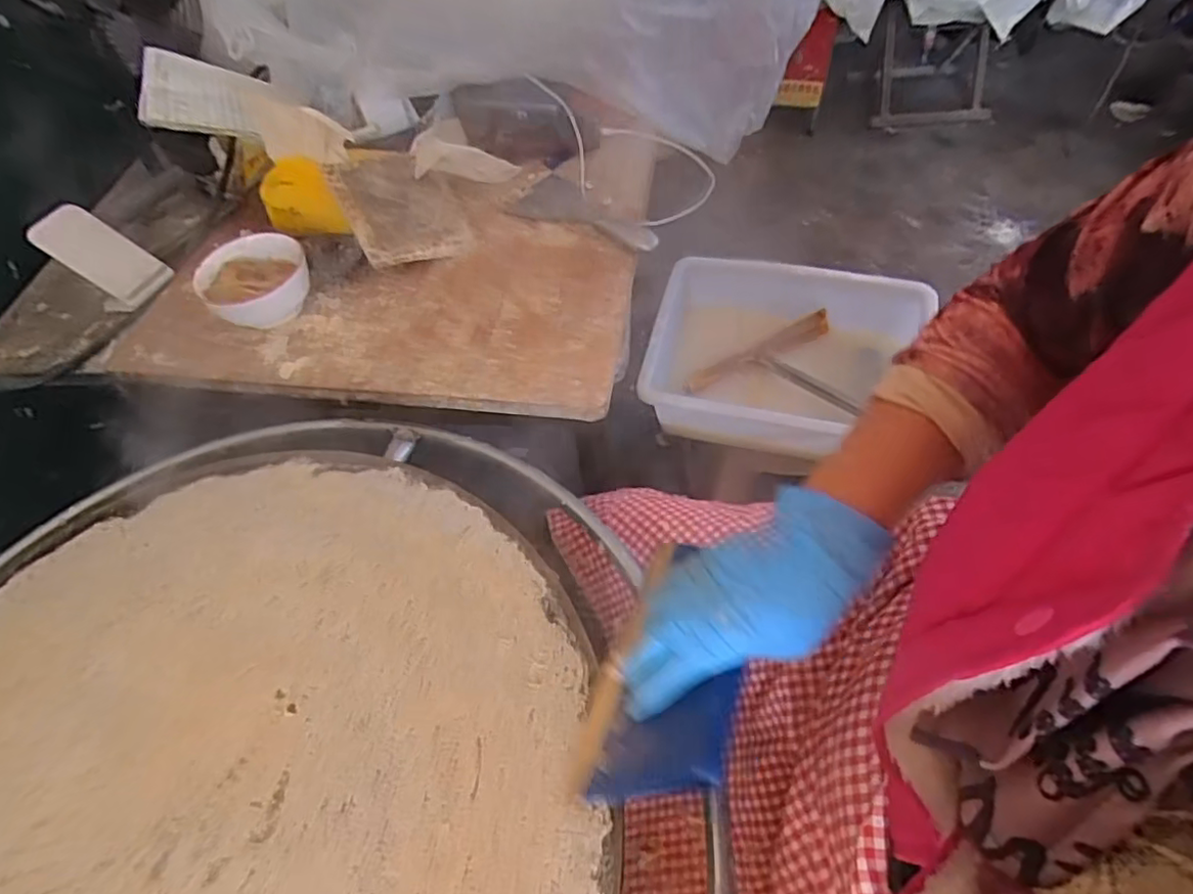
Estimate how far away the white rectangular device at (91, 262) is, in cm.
77.9
